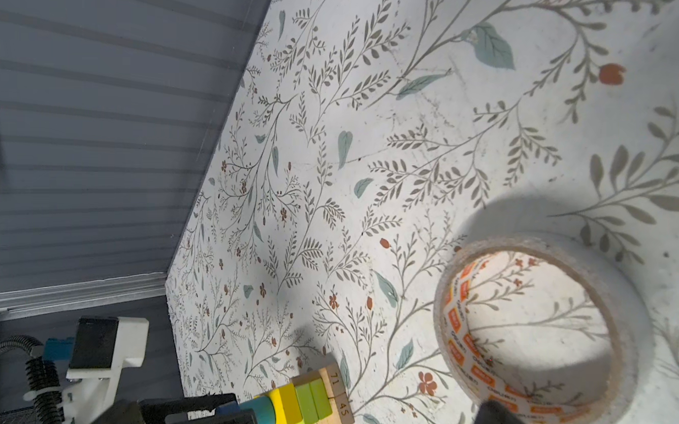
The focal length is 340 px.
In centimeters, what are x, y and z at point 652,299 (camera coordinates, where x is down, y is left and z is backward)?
(3.5, -13.0, -15.5)

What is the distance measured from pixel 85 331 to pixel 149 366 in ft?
2.315

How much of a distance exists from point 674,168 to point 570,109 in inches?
1.81

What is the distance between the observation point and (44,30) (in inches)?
13.45

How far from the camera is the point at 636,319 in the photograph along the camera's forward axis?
0.484 ft

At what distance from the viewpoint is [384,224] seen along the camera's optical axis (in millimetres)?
267

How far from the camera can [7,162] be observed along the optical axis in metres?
0.439

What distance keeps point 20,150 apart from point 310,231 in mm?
433

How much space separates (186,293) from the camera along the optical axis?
0.690m

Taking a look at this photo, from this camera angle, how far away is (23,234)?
564 mm

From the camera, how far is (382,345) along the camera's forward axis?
0.273 metres

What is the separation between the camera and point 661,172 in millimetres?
153

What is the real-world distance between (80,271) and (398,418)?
79.8cm

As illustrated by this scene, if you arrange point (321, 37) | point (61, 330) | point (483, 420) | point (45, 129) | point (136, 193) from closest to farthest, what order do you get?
1. point (483, 420)
2. point (321, 37)
3. point (45, 129)
4. point (136, 193)
5. point (61, 330)

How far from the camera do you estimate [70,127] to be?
441 millimetres

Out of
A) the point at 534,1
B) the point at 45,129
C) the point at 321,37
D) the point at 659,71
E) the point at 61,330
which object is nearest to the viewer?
the point at 659,71

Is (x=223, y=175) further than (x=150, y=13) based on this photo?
Yes

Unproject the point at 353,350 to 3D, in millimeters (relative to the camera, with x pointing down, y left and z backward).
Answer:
(115, -10, -299)

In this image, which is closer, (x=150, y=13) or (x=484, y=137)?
(x=484, y=137)

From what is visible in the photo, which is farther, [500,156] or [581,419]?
[500,156]

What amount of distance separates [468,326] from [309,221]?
17.8 cm

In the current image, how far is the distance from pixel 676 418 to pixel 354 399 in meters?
0.209

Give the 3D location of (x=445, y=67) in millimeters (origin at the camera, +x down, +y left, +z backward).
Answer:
(-85, -65, -225)
